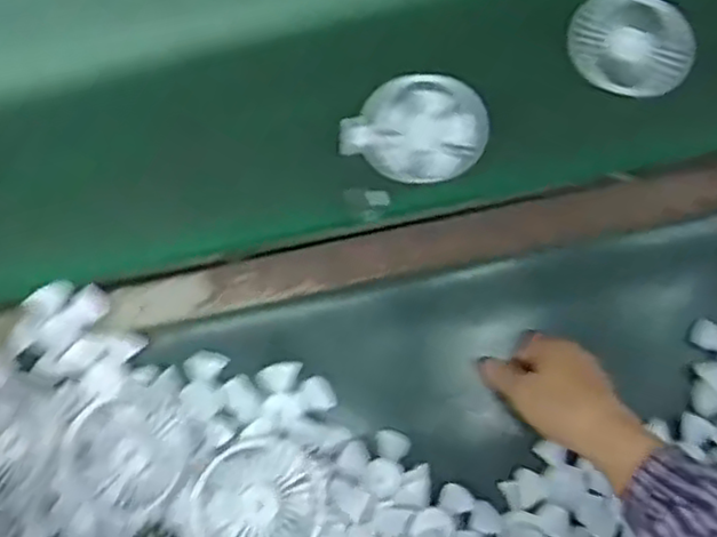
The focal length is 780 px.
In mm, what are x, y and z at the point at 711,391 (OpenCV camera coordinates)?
(287, 100, 625)

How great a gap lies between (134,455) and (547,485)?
32.3 centimetres

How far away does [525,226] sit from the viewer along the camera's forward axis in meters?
0.686

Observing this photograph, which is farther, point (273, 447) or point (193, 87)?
point (193, 87)

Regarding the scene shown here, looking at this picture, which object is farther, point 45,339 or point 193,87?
point 193,87

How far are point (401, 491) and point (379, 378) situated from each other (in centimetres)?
12.1

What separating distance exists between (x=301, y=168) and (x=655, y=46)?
0.348 m

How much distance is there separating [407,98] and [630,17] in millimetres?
217

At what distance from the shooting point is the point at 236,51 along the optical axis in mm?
731

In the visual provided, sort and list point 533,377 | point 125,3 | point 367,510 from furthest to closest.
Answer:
point 125,3 > point 367,510 > point 533,377

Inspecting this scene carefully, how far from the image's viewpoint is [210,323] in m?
0.663

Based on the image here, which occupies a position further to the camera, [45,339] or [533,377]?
[45,339]

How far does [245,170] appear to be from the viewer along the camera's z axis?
778 mm

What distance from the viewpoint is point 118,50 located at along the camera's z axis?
0.745 metres

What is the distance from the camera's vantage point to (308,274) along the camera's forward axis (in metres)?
0.677

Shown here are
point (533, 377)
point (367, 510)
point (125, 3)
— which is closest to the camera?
point (533, 377)

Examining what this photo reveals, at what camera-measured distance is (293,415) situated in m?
0.634

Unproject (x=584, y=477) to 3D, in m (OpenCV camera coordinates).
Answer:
(0.177, 0.163, 0.610)

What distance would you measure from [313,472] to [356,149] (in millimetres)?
265

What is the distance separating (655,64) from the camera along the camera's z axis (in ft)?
2.208

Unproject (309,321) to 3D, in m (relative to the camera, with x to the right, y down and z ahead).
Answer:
(-0.040, 0.044, 0.658)

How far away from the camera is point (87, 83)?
763 millimetres

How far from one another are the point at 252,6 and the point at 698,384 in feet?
1.648
